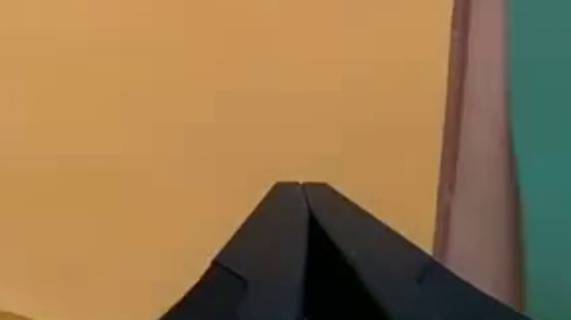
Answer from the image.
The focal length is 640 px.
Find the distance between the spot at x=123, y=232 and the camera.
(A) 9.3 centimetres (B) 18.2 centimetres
B
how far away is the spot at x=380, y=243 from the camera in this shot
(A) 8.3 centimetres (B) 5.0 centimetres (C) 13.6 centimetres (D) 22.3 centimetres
A
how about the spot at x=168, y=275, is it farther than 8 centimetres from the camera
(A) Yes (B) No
A
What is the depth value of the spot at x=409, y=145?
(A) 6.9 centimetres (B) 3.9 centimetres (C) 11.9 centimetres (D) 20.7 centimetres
D
